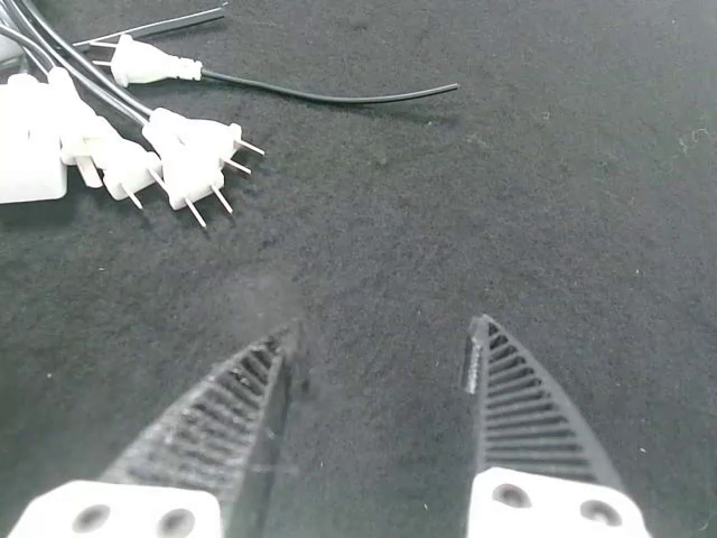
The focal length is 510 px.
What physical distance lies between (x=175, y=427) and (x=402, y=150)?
0.184m

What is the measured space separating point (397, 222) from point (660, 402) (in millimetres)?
130

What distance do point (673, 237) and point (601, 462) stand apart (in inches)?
7.67

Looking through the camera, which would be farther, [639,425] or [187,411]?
[639,425]

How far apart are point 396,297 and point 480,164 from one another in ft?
0.281

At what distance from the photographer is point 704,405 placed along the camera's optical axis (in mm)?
208

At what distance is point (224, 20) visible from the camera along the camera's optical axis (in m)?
0.271

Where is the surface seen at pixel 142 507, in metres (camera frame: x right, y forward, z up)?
(-0.031, 0.076, -0.036)

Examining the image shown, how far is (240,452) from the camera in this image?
92mm

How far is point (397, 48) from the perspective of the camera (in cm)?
27.8

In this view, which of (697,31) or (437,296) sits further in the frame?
(697,31)

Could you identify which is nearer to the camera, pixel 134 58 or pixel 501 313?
pixel 501 313

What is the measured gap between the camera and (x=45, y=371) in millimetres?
183

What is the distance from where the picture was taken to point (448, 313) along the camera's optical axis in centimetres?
21.2

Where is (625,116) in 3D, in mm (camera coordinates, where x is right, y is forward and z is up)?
(148, 277, 79)

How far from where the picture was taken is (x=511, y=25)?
11.75 inches

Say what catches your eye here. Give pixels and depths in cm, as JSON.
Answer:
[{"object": "single plug", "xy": [151, 64], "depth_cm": 23.9}]

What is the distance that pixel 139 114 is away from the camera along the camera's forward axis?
0.738 feet
